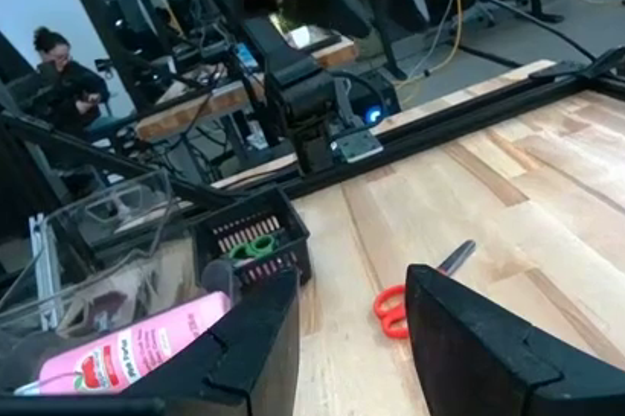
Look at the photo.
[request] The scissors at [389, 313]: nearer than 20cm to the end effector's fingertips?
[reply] No.
